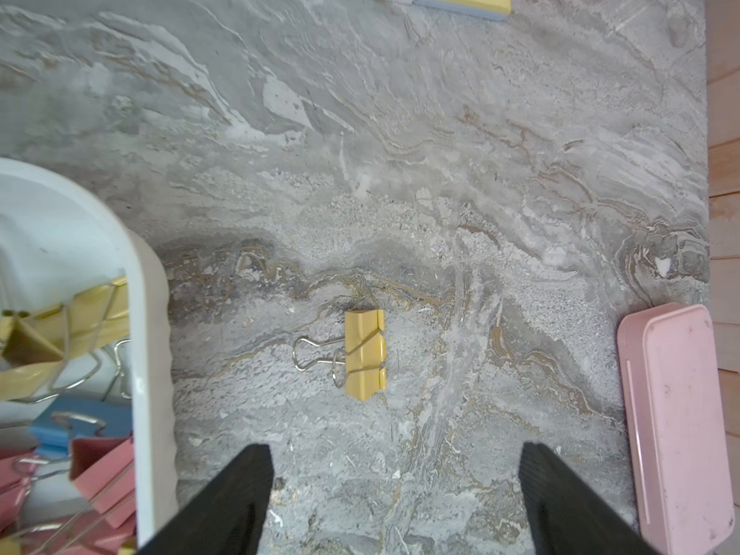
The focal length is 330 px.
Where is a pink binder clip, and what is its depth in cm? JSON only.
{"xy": [104, 457], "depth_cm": 14.7}
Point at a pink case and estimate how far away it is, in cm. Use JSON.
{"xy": [666, 335], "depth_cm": 27.8}
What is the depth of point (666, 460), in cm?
27.7
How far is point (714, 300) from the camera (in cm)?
38.5
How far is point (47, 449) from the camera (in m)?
0.163
